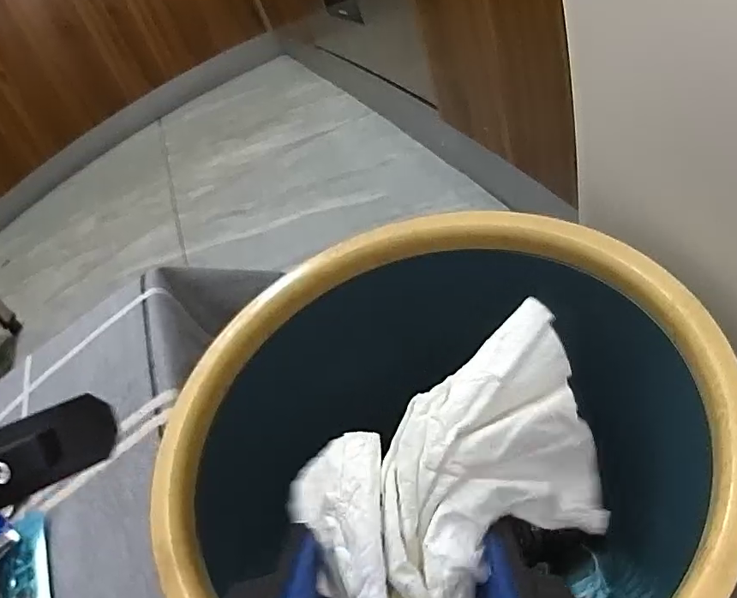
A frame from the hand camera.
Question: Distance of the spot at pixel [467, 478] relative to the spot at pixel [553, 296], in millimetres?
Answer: I get 189 mm.

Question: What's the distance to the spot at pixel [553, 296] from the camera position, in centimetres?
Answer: 26.9 cm, roughly.

